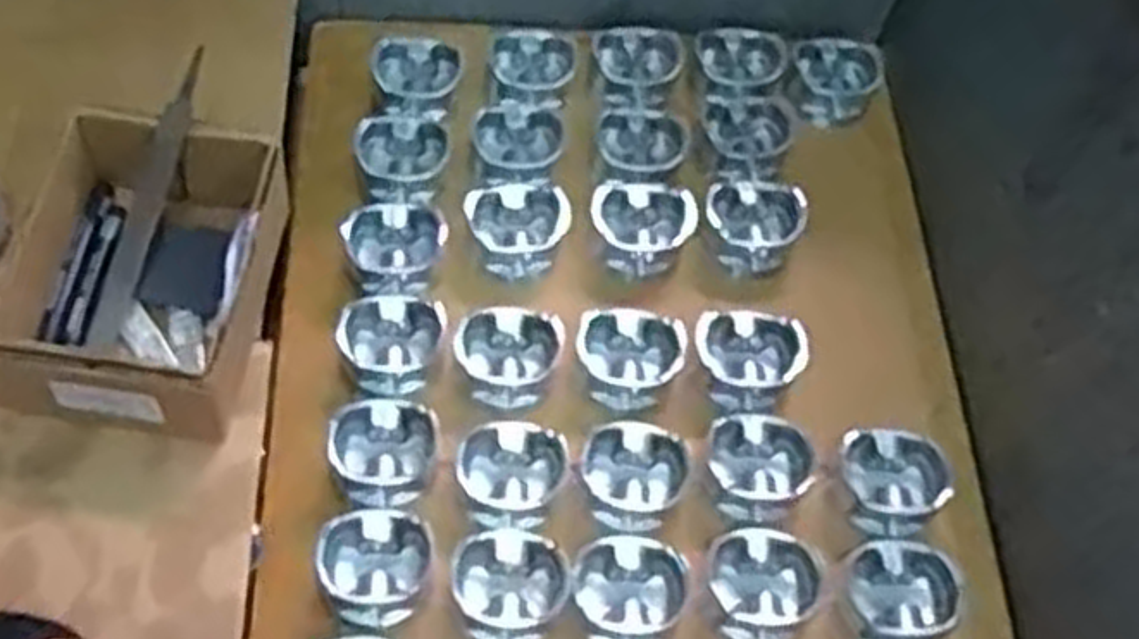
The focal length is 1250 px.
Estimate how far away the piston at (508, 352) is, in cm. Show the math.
Edge pixels: (452, 347), (562, 347)
Physical span ≈ 8.1 cm
Span in the image = 562 - 452 = 110 px
Depth = focal length · physical span / span in the image = 1250 · 8.1 / 110 = 92.0 cm
